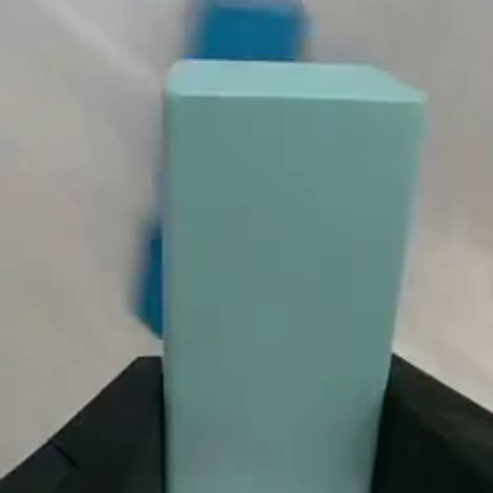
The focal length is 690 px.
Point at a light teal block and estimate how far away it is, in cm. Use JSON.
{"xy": [294, 135], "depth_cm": 7.9}
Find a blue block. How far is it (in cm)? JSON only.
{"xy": [248, 26], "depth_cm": 19.1}
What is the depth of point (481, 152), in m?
0.188
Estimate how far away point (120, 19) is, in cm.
20.1
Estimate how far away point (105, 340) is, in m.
0.230
